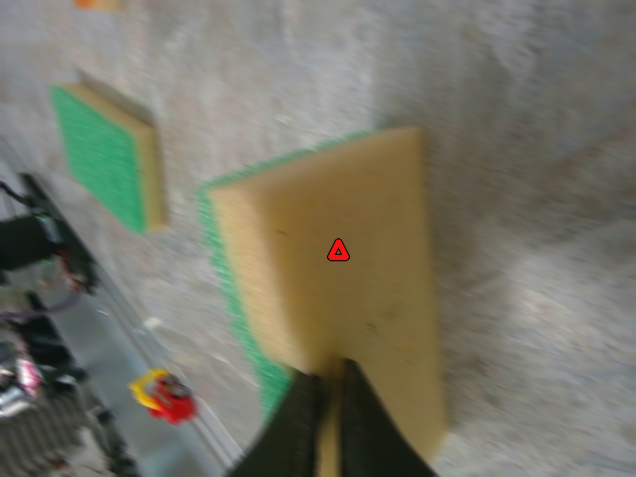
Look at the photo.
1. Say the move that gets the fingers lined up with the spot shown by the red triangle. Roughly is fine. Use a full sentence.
The in-plane displacement between the gripper axis and the spot shown by the red triangle amounts to 0.00 metres right and 0.03 metres up.
